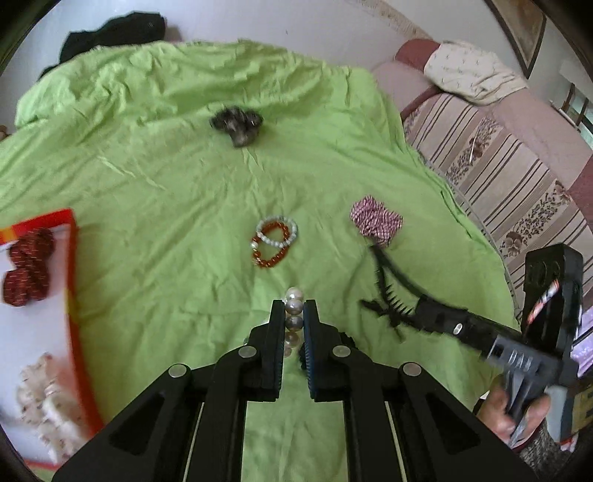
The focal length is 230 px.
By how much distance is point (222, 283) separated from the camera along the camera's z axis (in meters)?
0.213

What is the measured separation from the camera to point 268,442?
0.130 metres

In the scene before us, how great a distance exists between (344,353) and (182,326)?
0.156 meters

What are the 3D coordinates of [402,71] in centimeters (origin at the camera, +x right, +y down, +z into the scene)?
(41.6, -68.2, 61.2)

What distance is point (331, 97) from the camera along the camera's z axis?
1.618 feet

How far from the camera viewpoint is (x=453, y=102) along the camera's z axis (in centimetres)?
46.5

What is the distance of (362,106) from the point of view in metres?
0.481

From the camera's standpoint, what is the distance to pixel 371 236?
31.8cm

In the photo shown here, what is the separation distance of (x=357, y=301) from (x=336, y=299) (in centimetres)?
2.6

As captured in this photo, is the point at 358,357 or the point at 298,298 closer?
the point at 358,357

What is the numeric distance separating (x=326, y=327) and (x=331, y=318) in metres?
0.138

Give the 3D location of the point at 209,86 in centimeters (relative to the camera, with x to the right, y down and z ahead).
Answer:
(-17.8, -33.5, 36.4)

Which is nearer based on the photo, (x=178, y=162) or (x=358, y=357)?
(x=358, y=357)

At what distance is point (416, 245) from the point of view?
354 millimetres

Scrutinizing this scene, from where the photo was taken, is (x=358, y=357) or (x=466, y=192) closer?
(x=358, y=357)

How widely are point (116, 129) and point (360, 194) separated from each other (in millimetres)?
512

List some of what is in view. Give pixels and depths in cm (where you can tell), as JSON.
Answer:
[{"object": "checked scrunchie", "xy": [376, 220], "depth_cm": 31.0}, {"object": "green sheet", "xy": [166, 185], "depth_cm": 26.7}, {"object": "pale bead bracelet", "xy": [274, 239]}, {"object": "red-rimmed white box", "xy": [72, 259]}, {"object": "striped couch", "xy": [500, 167]}, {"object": "pearl bracelet", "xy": [294, 305]}]

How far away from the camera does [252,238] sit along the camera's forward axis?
0.845 ft
